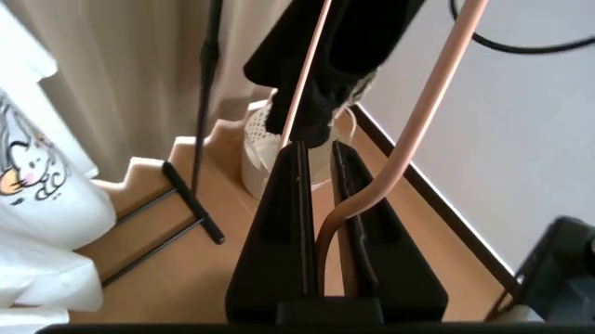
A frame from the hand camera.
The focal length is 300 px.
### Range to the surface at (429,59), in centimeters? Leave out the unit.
125

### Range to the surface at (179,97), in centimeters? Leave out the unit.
104

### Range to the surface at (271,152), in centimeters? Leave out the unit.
142

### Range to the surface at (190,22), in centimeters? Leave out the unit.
79

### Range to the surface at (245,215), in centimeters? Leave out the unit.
126

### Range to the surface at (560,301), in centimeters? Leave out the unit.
38

